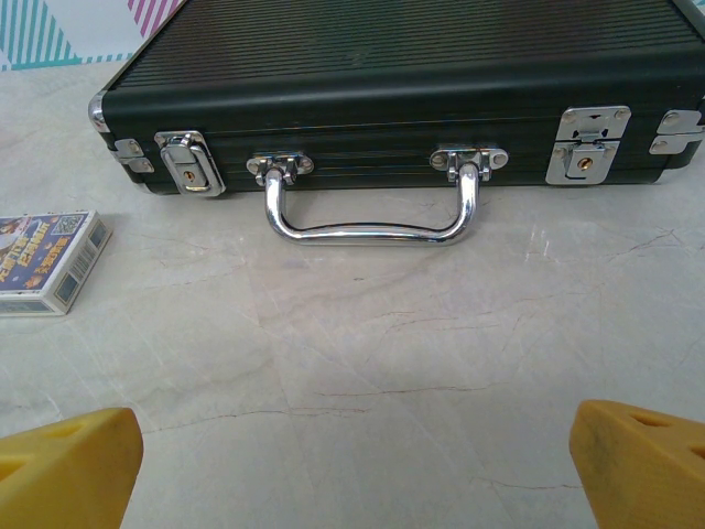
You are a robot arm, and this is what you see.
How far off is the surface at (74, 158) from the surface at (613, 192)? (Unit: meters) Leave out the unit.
0.351

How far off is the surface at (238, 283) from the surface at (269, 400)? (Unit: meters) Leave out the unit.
0.065

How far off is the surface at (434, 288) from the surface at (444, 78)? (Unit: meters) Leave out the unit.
0.091

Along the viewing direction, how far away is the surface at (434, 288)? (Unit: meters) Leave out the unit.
0.195

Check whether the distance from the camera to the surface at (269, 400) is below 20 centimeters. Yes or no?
yes

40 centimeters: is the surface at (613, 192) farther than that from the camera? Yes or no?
no

